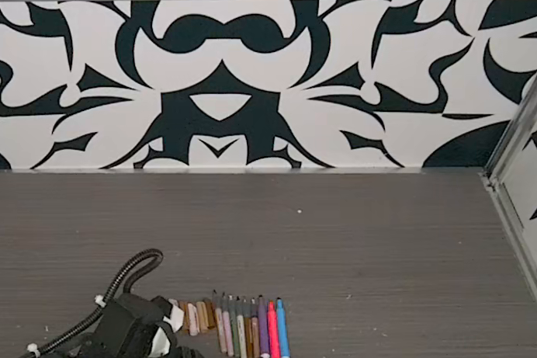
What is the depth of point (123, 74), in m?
1.103
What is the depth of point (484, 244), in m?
1.132
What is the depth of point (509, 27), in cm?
102.4
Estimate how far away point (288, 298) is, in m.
1.029
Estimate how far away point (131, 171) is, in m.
1.273
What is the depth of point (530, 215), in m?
1.165
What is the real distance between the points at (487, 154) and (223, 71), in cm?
60.8
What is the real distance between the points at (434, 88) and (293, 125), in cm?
27.5
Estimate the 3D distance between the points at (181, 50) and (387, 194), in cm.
54.1
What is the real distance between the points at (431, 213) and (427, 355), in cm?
35.0
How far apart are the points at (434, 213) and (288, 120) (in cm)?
35.7
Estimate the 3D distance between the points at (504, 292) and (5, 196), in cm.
100.2
